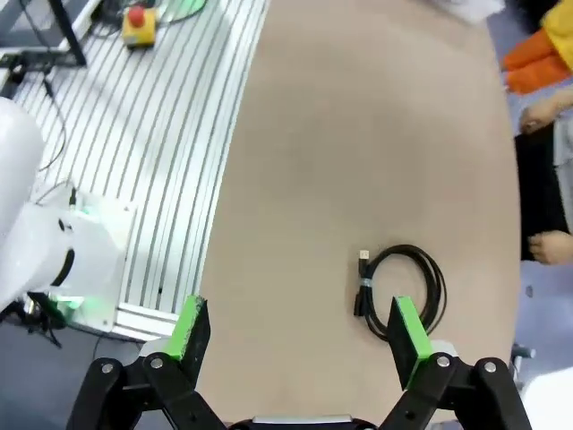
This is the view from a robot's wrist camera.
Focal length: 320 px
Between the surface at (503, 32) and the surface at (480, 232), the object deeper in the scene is the surface at (503, 32).
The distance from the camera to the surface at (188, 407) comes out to 7 centimetres.
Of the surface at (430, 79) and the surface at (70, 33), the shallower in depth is the surface at (70, 33).
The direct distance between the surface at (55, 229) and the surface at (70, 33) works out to 38 centimetres.
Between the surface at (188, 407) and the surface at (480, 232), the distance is 60 centimetres.
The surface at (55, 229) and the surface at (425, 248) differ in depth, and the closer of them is the surface at (55, 229).
